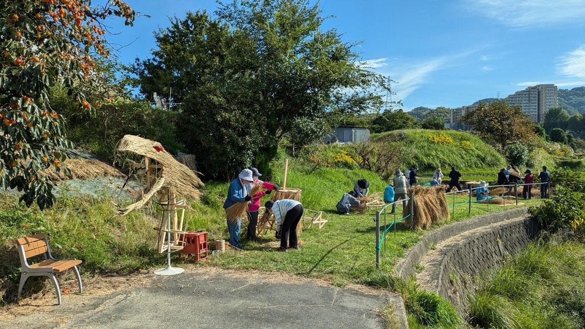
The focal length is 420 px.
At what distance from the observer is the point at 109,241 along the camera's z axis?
288 inches

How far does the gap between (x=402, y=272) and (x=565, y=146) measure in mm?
48517

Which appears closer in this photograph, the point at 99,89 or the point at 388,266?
the point at 388,266

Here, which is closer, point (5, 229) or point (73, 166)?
point (5, 229)

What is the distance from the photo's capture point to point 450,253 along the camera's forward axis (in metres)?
9.16

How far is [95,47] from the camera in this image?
6156 millimetres

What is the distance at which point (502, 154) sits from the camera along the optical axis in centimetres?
3216

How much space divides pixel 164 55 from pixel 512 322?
24113 millimetres

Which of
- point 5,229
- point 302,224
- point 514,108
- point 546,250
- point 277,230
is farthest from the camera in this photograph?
point 514,108

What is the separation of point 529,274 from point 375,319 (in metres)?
8.23

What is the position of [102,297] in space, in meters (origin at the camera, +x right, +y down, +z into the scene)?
(-2.46, 1.72, 5.47)

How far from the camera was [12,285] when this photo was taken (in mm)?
5441

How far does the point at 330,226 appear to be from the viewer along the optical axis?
10.5 metres

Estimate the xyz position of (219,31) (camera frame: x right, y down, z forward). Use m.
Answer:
(-3.31, -6.08, 19.27)

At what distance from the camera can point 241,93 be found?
12.7 meters

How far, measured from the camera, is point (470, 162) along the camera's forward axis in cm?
3008

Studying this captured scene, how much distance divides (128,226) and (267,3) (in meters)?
11.4

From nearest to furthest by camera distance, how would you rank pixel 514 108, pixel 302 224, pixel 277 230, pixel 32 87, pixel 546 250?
pixel 32 87
pixel 277 230
pixel 302 224
pixel 546 250
pixel 514 108

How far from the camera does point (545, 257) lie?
1164 centimetres

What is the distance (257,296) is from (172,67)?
22.8 m

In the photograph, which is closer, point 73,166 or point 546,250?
point 73,166

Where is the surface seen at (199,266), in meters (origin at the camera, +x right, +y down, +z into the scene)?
(-1.55, 1.68, 6.99)

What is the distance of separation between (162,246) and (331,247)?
3.15m
